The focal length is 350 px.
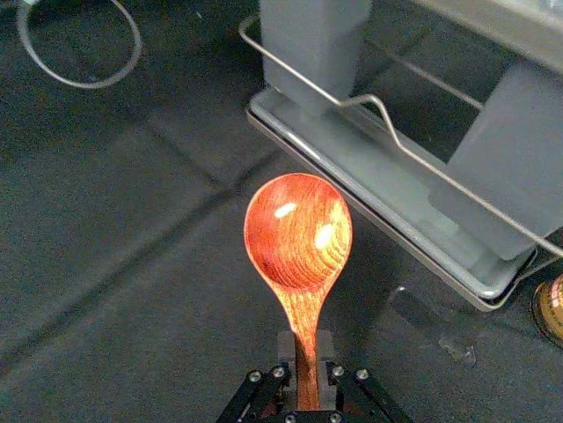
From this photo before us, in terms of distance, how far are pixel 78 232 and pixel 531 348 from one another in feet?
1.032

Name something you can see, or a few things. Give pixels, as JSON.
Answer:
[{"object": "wooden spoon", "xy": [299, 233]}]

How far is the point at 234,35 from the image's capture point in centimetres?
37.0

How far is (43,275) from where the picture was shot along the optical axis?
0.237 metres

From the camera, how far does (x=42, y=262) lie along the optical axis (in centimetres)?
24.1

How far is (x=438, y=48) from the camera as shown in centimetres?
35.8

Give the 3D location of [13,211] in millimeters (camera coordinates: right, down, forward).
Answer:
(-204, 0, 262)

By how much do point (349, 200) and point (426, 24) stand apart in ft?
0.820

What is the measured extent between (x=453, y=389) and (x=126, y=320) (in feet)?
0.671

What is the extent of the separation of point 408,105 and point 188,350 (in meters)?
0.274

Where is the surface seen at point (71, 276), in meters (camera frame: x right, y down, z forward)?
(-0.144, 0.044, 0.236)

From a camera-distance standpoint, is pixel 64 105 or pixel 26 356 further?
pixel 64 105

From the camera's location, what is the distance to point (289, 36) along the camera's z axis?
217mm

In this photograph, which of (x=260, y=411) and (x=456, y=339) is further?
(x=456, y=339)

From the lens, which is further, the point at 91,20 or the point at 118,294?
the point at 91,20

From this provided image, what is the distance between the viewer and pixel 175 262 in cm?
24.2

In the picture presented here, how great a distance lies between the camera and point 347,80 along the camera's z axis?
9.68 inches

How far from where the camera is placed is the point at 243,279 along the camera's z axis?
236mm
